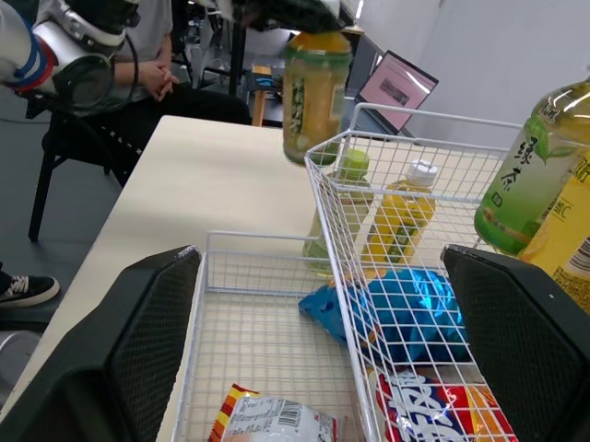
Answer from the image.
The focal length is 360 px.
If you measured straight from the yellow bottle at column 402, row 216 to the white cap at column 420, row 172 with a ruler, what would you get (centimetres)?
~5.0 centimetres
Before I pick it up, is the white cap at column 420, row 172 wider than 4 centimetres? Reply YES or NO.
NO
